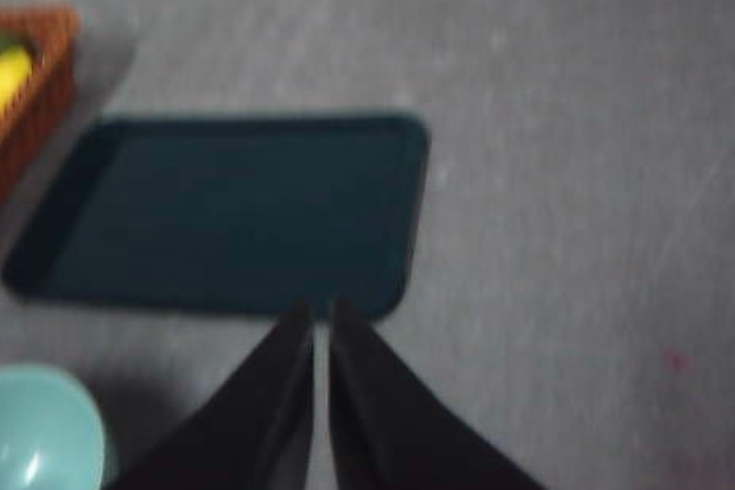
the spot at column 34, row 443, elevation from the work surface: 0.7 in
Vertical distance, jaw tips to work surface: 9.4 in
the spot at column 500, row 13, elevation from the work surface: 0.0 in
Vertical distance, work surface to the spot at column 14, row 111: 2.3 in
